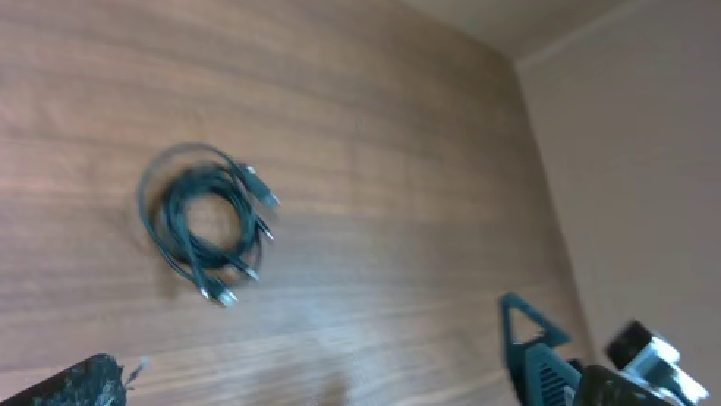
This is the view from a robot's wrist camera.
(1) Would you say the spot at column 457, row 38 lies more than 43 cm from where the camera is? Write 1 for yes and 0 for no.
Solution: 1
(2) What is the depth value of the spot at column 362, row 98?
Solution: 65.8 cm
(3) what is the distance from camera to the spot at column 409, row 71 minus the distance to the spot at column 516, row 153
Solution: -17.6 cm
